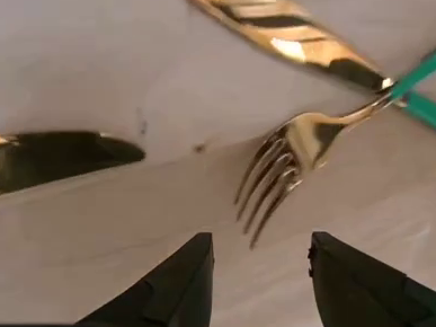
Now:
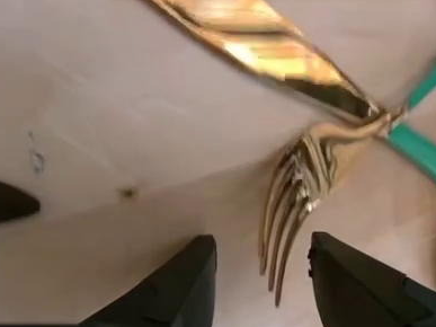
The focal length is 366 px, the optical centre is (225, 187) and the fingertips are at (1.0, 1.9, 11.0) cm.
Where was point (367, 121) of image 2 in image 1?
[380, 94]
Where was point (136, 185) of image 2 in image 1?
[205, 143]
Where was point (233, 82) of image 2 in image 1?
[271, 67]
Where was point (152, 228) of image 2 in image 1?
[216, 175]
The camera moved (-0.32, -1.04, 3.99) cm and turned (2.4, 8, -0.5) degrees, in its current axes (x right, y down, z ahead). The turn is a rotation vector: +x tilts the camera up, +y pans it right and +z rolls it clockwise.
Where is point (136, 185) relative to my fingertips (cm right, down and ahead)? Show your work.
Same point in image 1: (205, 143)
Lens distortion: small
Without the rotation = (205, 143) rotated by (-2.4, -8, 0.5) degrees = (154, 157)
Disparity in y = 157 - 185 = -28 px
Pixels from centre = 157 - 187 = -30 px
Depth = (focal length * move down - pixels from centre * move ahead) / disparity = (366 * (-1.04) - (-30) * 3.99) / (-28) = (-380.64 - (-119.7)) / (-28) = -260.94 / (-28) = 9.3 cm
Right of the camera = (x - centre x) * depth / focal length = (136 - 225) * 9.3 / 366 = -2.3 cm
Down from the camera = (y - centre y) * depth / focal length = (185 - 187) * 9.3 / 366 = -0.1 cm
From the fingertips = (right, down, depth) - fingertips = (-2.3, -0.1, 9.3) - (1.0, 1.9, 11.0) = (-3.3, -2.0, -1.7) cm
Between the fingers? no
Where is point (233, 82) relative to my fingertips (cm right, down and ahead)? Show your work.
Same point in image 1: (271, 67)
Lens distortion: small, but there's too little parallax to triangulate reliably
Estimated depth ≈ 10.5 cm
Right of the camera = (x - centre x) * depth / focal length = (233 - 225) * 10.5 / 366 = 0.2 cm
Down from the camera = (y - centre y) * depth / focal length = (82 - 187) * 10.5 / 366 = -3.0 cm
From the fingertips = (right, down, depth) - fingertips = (0.2, -3.0, 10.5) - (1.0, 1.9, 11.0) = (-0.8, -4.9, -0.5) cm
Between the fingers? no
